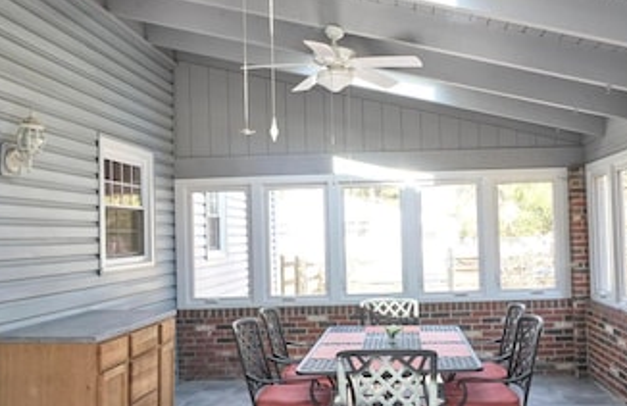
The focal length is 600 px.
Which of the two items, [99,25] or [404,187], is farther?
[404,187]

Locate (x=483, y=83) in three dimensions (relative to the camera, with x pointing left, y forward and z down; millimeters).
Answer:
(-1468, 5102, -1011)

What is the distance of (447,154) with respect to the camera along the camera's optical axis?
6.63 meters

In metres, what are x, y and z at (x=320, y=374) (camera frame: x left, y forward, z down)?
(-0.05, 3.54, 1.04)

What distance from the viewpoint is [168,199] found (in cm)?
687

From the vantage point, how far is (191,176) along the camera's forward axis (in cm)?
707

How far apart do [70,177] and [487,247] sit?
4.20 metres

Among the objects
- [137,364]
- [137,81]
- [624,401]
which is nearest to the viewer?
[137,364]

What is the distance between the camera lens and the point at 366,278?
6721 millimetres

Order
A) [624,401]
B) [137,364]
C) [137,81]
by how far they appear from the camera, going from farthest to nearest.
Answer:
[137,81], [624,401], [137,364]

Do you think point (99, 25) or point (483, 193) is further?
point (483, 193)

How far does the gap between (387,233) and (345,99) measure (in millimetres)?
1571

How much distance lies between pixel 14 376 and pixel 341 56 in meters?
2.83

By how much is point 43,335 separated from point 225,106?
3.94 metres

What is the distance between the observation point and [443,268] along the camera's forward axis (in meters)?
6.60

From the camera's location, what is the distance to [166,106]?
6.93 m

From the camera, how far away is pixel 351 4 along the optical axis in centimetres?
451

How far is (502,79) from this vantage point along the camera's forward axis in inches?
200

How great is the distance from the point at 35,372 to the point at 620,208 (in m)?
4.95

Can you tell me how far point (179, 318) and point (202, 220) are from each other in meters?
1.15

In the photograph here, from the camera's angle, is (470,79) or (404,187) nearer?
(470,79)

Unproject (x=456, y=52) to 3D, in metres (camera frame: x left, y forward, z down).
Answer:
(-1.07, 4.44, -1.09)

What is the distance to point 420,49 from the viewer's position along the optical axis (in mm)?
4947
